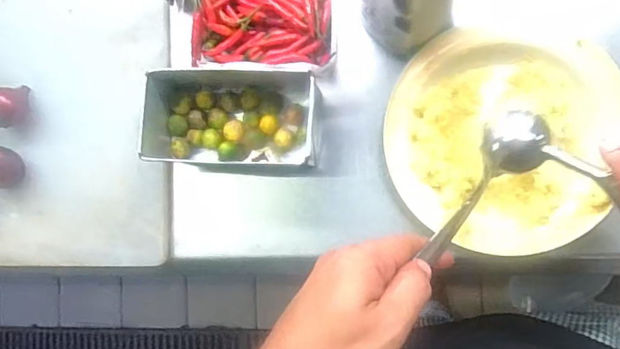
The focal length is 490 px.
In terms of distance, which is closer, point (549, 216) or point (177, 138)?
point (549, 216)

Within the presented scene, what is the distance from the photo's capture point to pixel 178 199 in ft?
1.723

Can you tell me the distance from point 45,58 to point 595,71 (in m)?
0.547

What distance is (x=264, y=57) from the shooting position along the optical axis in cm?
48.4

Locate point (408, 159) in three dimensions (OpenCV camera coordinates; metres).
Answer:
(0.090, -0.013, 0.446)

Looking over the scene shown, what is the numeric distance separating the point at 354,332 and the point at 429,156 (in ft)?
0.726

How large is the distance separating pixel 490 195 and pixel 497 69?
0.115 m

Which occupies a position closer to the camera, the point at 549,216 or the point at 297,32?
the point at 549,216

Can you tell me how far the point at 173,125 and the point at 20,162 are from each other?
7.24 inches

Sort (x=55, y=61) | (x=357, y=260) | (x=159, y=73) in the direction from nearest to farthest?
1. (x=357, y=260)
2. (x=159, y=73)
3. (x=55, y=61)

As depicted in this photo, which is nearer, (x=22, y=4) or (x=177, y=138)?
(x=177, y=138)

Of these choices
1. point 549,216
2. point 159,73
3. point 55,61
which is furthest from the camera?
point 55,61

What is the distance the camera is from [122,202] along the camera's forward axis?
0.520 meters

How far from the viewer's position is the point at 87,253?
0.506m

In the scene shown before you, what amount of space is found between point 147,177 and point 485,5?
47.3 centimetres

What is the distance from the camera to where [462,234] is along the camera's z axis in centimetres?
42.5

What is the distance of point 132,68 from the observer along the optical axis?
52.0cm

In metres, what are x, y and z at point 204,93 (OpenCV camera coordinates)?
(-0.108, -0.083, 0.506)

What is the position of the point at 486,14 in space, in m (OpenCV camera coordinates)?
(0.231, -0.209, 0.637)

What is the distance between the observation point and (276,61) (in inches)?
18.89

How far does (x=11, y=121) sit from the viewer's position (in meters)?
0.532

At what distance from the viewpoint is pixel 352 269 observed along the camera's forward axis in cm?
26.7

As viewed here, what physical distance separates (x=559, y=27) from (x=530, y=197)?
30.6 centimetres
